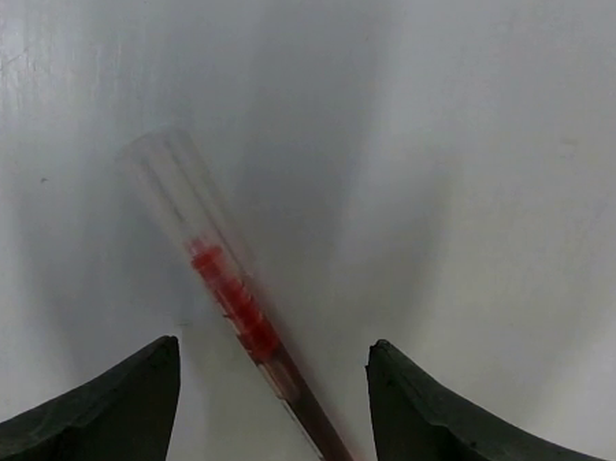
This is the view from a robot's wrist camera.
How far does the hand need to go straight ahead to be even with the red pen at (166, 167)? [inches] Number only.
0.8
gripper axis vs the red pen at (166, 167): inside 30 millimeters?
No.
